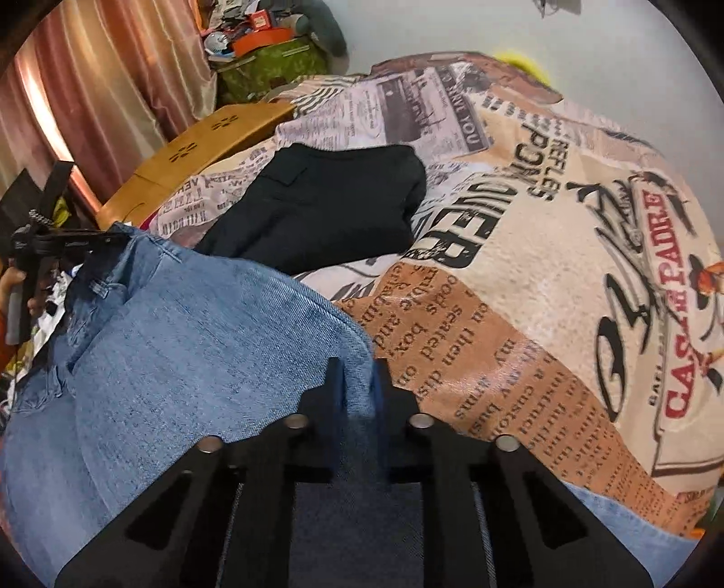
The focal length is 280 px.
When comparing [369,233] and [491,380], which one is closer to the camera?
[491,380]

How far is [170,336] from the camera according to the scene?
13.4 cm

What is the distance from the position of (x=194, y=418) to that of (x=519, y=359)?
15.8 cm

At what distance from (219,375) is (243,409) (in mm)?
22

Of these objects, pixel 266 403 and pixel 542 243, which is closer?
pixel 266 403

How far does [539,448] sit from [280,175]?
0.355 metres

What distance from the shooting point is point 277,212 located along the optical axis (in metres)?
0.270

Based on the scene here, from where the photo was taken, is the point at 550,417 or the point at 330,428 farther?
the point at 550,417

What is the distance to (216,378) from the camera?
120mm

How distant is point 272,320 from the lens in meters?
0.133

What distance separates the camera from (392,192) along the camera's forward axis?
0.648 ft

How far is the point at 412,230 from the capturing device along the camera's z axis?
6.69 inches

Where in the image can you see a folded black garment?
(326, 204)

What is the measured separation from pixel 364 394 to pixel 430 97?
1.405 ft

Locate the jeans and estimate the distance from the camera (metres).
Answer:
[181, 339], 0.132 metres

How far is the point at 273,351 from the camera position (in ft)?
0.414

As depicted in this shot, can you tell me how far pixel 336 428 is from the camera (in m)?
0.077

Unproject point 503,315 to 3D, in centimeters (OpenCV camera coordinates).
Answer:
(7.2, 0.7, 12.2)

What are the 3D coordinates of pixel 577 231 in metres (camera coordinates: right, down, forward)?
(0.154, -0.048, 0.143)

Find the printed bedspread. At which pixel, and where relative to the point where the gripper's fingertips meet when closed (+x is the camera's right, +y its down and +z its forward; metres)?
(543, 272), offset (0.103, -0.052, -0.001)
